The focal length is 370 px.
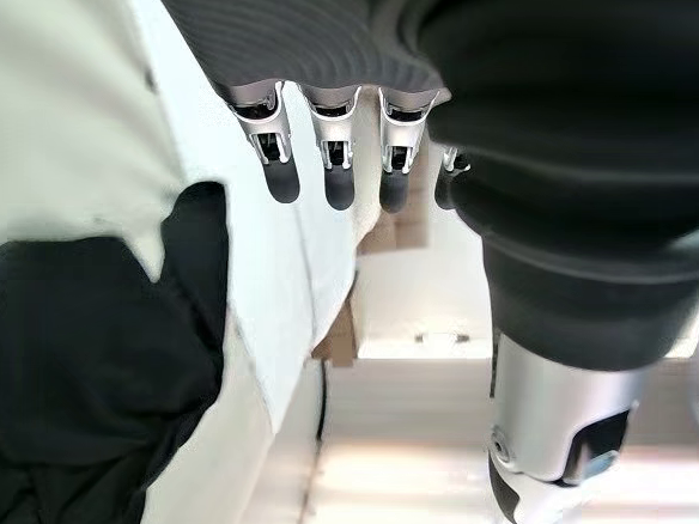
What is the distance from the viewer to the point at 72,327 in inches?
13.96

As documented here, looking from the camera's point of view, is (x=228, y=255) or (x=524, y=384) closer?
(x=524, y=384)

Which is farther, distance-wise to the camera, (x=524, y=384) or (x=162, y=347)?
(x=162, y=347)

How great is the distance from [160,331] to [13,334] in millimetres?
148

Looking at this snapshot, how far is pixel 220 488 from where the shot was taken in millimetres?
609

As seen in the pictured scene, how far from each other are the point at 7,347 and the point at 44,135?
0.594ft

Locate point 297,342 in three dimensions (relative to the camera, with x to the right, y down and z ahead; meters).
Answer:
(-0.133, 0.210, 0.959)

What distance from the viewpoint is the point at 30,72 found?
325 mm

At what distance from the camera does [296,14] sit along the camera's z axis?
0.221ft

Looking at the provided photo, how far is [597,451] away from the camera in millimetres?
71

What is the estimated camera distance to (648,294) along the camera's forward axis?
0.175ft

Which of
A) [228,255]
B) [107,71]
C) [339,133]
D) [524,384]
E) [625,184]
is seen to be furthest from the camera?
[228,255]

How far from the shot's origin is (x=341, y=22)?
67mm

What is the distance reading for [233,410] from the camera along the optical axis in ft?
2.120

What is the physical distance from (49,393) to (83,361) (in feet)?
0.122

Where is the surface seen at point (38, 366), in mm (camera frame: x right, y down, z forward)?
(-269, 91, 329)

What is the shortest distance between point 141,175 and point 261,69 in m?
0.423

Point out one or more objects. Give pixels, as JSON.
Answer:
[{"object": "black garment", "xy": [76, 367]}]
